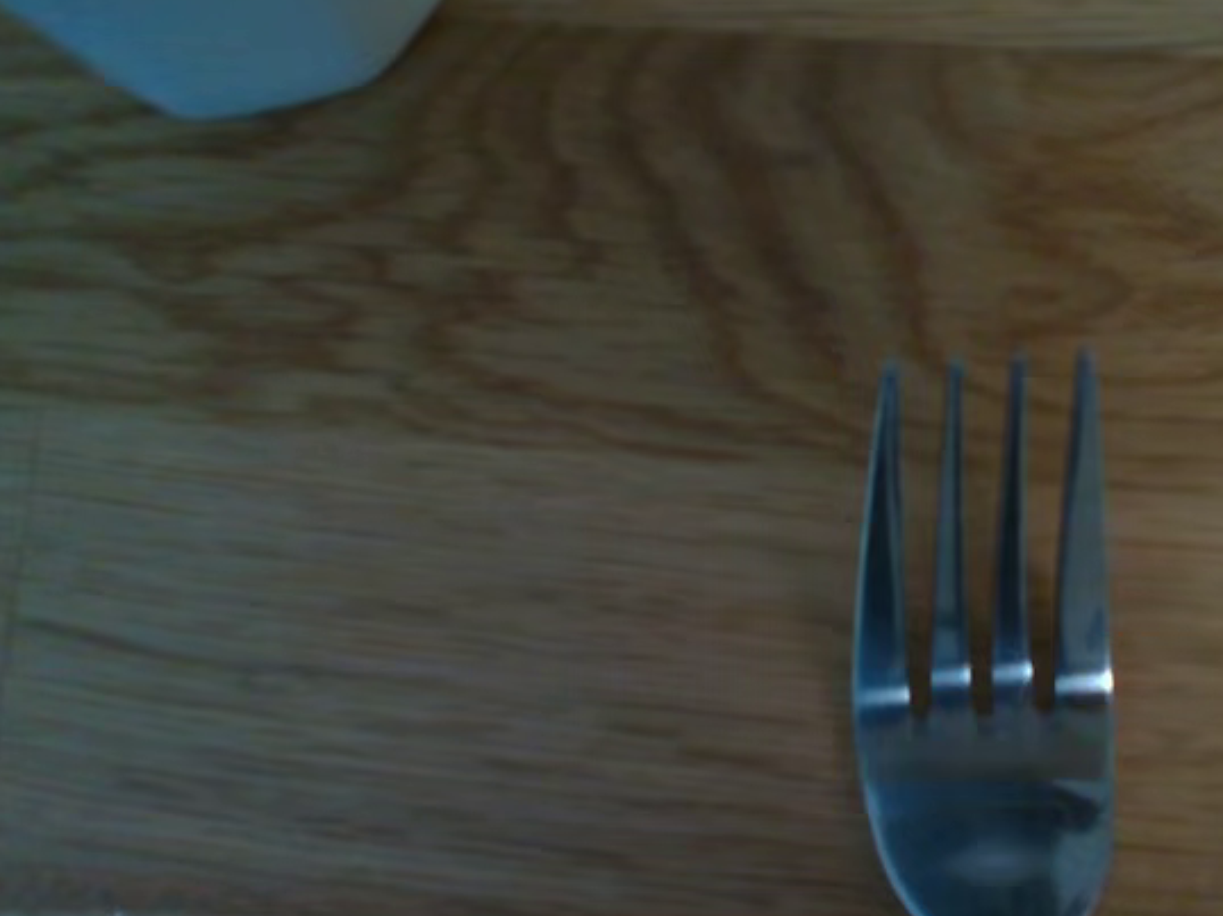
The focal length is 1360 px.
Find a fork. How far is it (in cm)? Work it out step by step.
Pixel: (987, 803)
Opposite edges: (853, 693), (1112, 693)
Size in pixels = 1112 - 853 = 259 px
True size: about 2.9 cm
Depth = focal length * true size / size in pixels = 1360 * 2.9 / 259 = 15.2 cm
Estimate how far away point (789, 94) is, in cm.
16.7
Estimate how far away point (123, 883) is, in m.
0.157
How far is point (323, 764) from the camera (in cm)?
15.8
